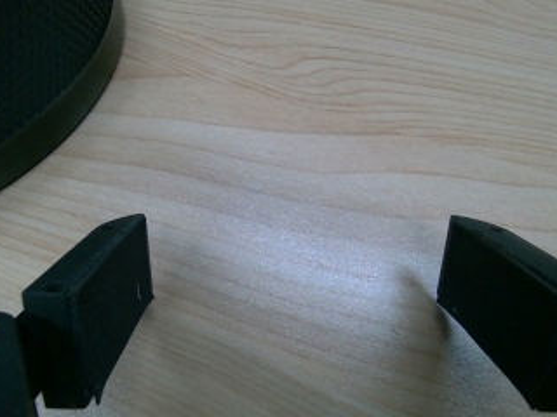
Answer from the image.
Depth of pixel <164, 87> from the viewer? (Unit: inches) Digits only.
5.5
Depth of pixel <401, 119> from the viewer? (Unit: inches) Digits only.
5.4
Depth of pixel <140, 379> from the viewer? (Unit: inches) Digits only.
3.7
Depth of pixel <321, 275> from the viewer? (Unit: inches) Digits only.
4.3
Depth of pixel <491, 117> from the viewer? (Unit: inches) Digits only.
5.5
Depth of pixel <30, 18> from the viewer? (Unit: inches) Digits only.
4.0
